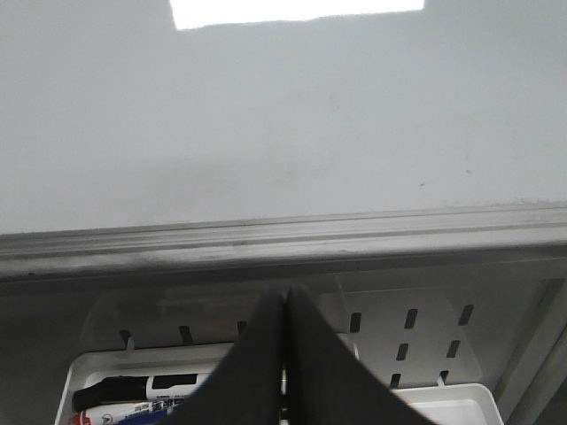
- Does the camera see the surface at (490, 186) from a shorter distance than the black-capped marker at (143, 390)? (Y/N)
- Y.
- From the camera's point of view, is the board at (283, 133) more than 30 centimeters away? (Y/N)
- N.
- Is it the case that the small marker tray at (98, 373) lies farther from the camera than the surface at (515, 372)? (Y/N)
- N.
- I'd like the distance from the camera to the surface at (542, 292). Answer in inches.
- Roughly 12.1 inches.
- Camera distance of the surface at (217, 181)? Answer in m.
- 0.202 meters.
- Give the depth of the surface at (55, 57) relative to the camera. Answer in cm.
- Somewhere near 20.2 centimeters.
